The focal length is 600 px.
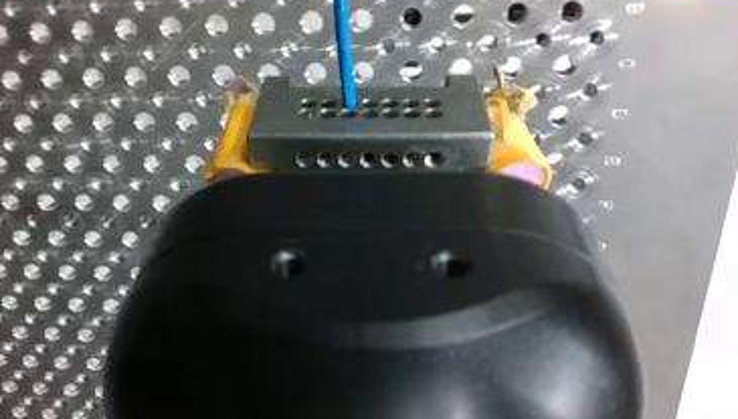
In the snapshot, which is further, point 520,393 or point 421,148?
point 421,148

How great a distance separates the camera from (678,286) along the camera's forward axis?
0.280m

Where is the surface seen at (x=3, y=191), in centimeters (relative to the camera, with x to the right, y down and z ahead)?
(-18.2, -0.9, 29.7)

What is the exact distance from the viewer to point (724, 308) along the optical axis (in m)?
0.284

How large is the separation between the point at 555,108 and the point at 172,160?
0.561ft

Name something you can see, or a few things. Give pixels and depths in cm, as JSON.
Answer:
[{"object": "connector", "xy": [369, 134], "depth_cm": 12.2}]

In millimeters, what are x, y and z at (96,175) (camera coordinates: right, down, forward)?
(-131, -17, 288)

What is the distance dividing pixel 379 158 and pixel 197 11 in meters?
0.162

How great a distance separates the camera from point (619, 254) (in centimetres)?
27.7

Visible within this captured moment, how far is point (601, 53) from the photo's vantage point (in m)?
0.242

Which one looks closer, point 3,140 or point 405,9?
point 405,9

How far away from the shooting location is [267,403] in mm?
68

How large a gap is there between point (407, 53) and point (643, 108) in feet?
0.318

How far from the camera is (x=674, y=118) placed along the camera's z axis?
24.9 cm

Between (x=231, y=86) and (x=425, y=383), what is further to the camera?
(x=231, y=86)

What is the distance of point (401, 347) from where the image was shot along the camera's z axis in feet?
0.230

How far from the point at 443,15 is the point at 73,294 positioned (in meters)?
0.237

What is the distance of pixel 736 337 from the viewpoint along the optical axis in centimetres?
29.0
